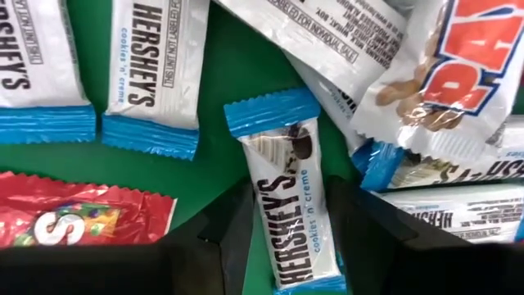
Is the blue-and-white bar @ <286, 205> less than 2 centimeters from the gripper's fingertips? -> Yes.
